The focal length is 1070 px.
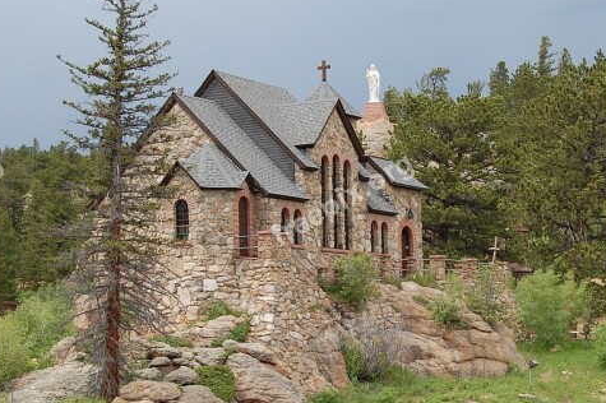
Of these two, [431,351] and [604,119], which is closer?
[431,351]

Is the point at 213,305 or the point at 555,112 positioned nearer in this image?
the point at 213,305

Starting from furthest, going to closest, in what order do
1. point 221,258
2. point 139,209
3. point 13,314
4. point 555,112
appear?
point 555,112 → point 13,314 → point 221,258 → point 139,209

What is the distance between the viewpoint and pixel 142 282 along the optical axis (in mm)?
36793

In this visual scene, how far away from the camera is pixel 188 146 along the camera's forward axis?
4667 centimetres

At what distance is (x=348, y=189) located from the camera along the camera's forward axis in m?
50.8

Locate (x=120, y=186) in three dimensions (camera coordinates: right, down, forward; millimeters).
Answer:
(-6121, -483, 36427)

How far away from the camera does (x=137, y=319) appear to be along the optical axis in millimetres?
36063

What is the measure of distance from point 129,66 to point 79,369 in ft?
34.0

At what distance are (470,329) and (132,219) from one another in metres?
18.2

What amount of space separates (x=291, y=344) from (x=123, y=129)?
34.8 ft

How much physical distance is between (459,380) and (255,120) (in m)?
15.0

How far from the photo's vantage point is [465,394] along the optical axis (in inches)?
1634

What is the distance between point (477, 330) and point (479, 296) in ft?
7.01

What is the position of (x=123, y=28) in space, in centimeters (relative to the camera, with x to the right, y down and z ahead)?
(-612, -589, 3717)

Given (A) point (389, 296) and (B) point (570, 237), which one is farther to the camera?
(B) point (570, 237)

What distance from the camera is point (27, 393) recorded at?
35226mm

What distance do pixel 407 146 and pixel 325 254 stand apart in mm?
17242

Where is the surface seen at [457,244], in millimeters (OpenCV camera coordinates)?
(9159, 2531, 62893)

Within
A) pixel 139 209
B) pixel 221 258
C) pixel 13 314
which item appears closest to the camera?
pixel 139 209

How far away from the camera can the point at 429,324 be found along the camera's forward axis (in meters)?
46.7

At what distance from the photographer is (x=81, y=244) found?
1537 inches

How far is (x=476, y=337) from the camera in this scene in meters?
47.1
